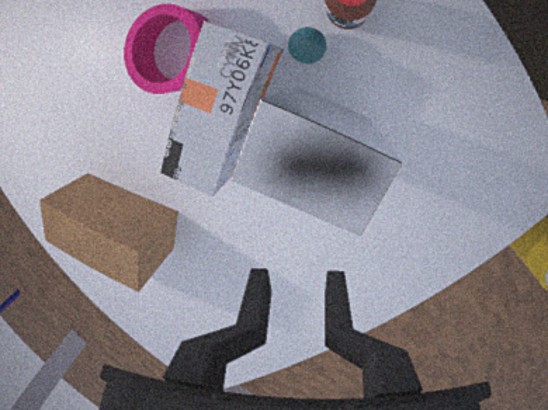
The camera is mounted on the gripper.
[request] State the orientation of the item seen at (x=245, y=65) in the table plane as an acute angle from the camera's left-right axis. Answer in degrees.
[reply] 69 degrees
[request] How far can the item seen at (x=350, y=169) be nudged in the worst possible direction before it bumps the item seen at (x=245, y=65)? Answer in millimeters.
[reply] 30 mm
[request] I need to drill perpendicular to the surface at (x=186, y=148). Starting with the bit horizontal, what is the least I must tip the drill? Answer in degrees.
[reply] 90 degrees
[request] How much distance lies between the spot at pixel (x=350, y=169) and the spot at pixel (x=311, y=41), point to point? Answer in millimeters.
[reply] 163 mm
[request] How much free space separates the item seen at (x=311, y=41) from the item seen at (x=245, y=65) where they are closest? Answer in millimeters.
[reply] 8 mm
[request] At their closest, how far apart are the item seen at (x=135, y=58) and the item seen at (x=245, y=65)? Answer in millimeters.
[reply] 6 mm
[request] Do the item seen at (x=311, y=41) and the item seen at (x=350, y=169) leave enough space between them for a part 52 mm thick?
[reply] No
